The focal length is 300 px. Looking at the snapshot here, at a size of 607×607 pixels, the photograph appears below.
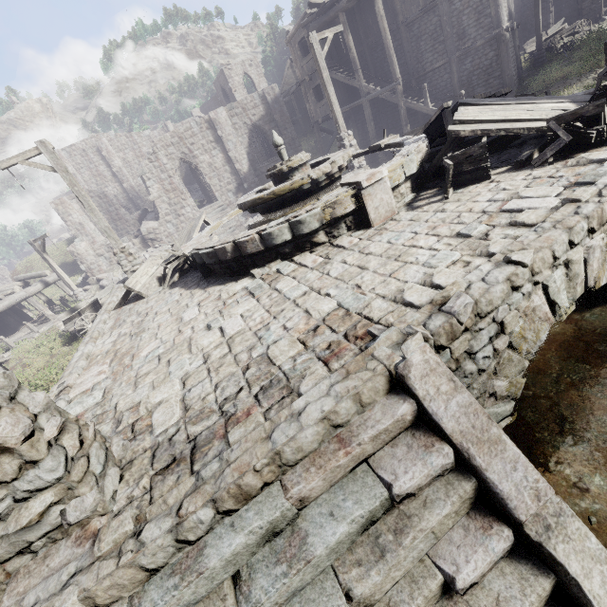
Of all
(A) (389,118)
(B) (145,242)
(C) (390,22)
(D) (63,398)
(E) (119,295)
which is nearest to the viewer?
(D) (63,398)

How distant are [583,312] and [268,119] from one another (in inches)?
1093

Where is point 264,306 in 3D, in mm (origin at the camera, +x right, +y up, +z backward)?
(-564, -48, -4348)

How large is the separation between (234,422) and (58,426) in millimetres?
1322

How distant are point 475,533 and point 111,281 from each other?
2605 centimetres

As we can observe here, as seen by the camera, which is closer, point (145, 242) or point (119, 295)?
point (119, 295)

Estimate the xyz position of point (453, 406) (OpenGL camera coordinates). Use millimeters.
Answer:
(1045, -715, -2109)

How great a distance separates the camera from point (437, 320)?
2449 mm

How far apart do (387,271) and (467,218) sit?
140 centimetres

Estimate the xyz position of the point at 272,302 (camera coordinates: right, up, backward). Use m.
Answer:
(-0.44, 0.02, -4.36)

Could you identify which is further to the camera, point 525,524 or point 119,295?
point 119,295

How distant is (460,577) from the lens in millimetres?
1835

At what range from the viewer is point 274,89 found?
2505cm

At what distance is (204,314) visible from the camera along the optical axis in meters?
5.09

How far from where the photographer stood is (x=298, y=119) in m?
37.5

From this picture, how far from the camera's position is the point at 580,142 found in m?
4.33

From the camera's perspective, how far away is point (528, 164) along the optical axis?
15.5 ft

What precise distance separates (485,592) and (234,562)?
1574 millimetres

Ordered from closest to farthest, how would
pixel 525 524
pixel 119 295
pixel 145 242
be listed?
1. pixel 525 524
2. pixel 119 295
3. pixel 145 242

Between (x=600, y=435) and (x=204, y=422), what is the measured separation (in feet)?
11.8

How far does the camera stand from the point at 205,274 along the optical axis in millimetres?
7047

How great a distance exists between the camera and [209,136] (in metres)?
24.4
